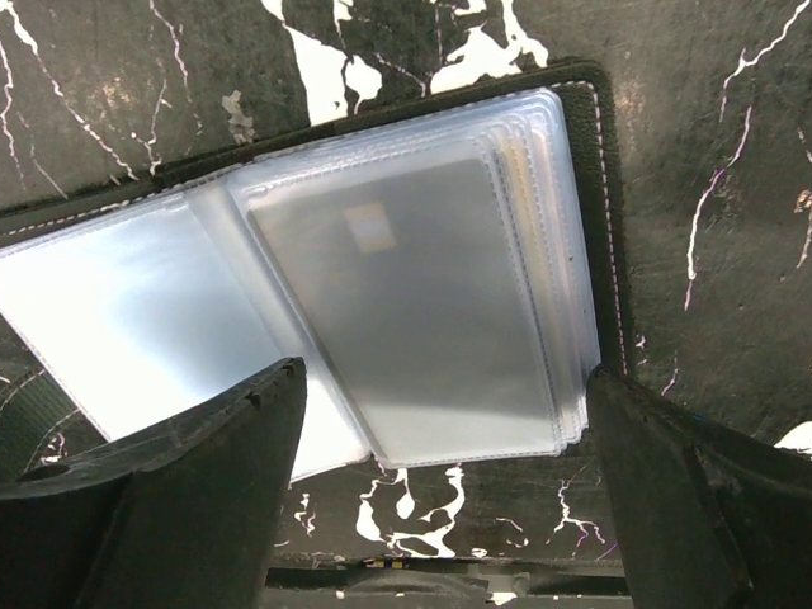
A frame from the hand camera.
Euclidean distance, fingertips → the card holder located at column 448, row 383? About 0.9 cm from the card holder located at column 448, row 383.
